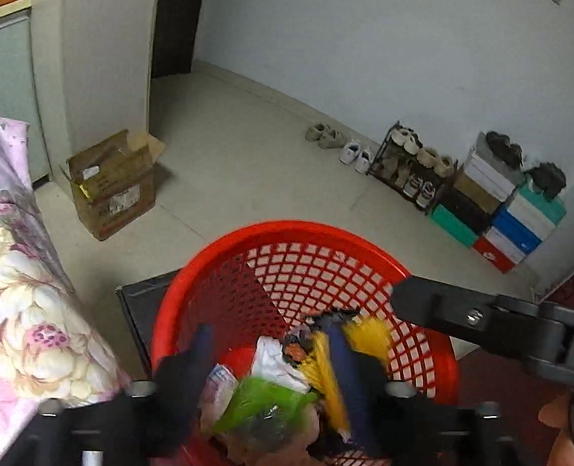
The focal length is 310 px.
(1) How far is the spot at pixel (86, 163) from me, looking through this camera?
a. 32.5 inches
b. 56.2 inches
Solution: a. 32.5 inches
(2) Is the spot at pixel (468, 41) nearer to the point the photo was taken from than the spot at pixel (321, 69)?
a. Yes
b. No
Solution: a. Yes
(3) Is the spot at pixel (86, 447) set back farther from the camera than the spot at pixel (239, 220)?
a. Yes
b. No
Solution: b. No
